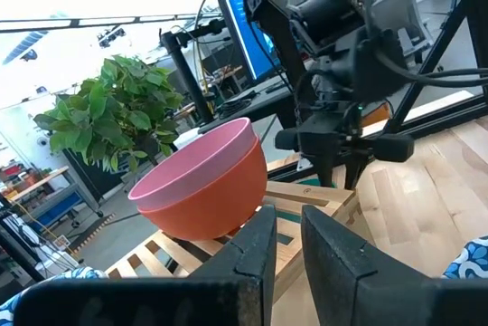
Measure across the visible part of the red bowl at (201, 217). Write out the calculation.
Real size ≈ 12.2 cm
Opposite edges: (164, 232), (266, 171)
Apparent size = √((266 - 164)² + (232 - 171)²) = 119 px
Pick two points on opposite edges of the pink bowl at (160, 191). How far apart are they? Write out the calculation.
Real size ≈ 13.4 cm
Opposite edges: (135, 203), (252, 130)
Apparent size = √((252 - 135)² + (203 - 130)²) = 138 px
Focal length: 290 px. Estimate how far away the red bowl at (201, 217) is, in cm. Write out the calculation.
Distance from the camera = focal length × real size / apparent size = 290 × 12.2 / 119 = 29.7 cm
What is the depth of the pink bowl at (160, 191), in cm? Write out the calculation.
Distance from the camera = focal length × real size / apparent size = 290 × 13.4 / 138 = 28.2 cm
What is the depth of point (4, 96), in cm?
383.5
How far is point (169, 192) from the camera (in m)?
0.262
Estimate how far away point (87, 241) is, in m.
3.276
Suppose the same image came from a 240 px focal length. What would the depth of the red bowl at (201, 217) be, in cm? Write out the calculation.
Distance from the camera = focal length × real size / apparent size = 240 × 12.2 / 119 = 24.6 cm
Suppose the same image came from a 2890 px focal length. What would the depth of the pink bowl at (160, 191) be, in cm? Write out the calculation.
Distance from the camera = focal length × real size / apparent size = 2890 × 13.4 / 138 = 280.6 cm
